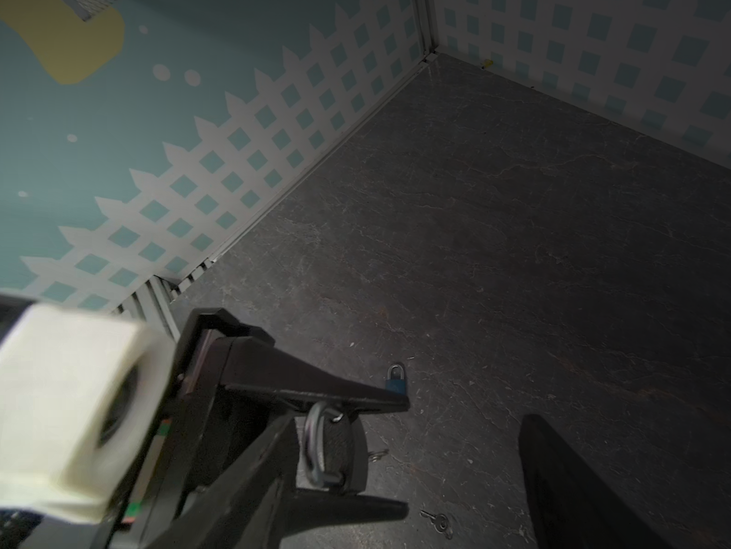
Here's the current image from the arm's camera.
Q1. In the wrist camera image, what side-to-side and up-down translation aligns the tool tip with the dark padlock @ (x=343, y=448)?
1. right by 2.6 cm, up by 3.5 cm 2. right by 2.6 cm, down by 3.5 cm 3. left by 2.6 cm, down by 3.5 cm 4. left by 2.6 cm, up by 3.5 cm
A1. 3.

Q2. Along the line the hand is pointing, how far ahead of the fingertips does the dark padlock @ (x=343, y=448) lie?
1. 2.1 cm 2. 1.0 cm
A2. 1.

